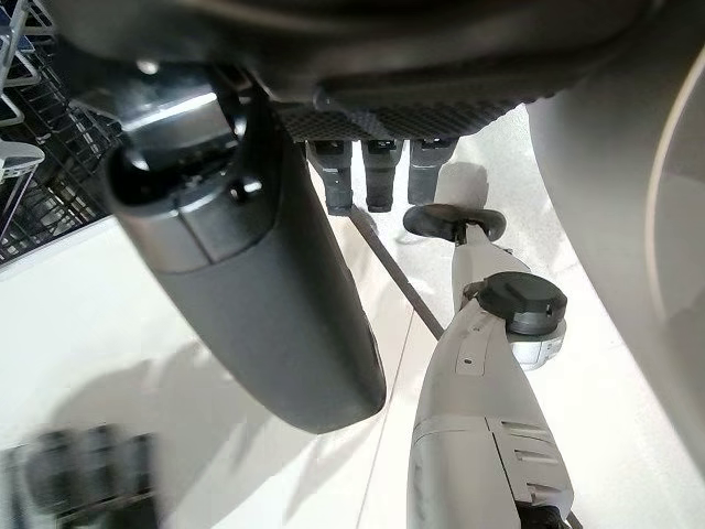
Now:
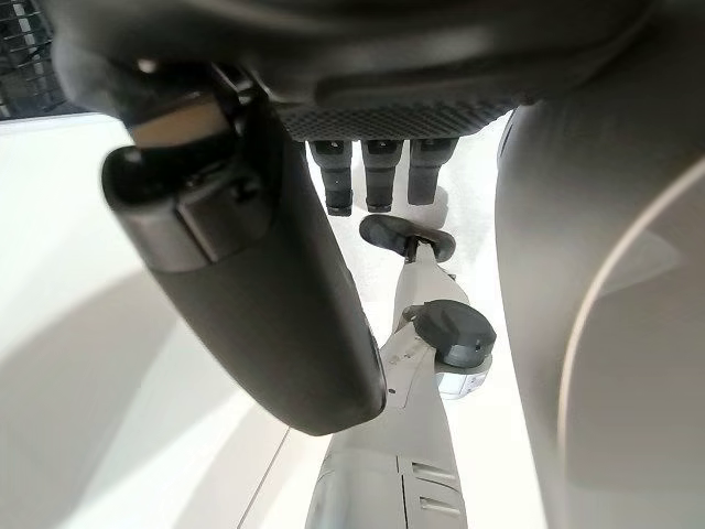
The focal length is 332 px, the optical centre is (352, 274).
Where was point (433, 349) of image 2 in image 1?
[502, 320]
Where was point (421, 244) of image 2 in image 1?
[469, 225]
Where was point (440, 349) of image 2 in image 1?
[509, 319]
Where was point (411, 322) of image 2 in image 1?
[474, 298]
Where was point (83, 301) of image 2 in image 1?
[193, 344]
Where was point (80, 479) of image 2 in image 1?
[224, 490]
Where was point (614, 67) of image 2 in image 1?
on the gripper
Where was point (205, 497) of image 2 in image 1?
[325, 497]
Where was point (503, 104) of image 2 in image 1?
on the gripper
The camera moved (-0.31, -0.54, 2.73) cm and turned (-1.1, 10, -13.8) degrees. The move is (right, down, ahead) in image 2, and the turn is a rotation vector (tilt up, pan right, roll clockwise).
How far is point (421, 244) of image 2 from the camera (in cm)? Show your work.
Same point in image 1: (469, 225)
Lens distortion: small
Corrected for the turn = (469, 225) rotated by (1.1, -10, 13.8) degrees = (416, 242)
Shift in x = 416 − 421 = -5 px, too small to triangulate
Depth ≈ 69.3 cm
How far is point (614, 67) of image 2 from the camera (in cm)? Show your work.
Same point in image 1: it moves with the camera, so can't triangulate
Depth ≈ 7.0 cm
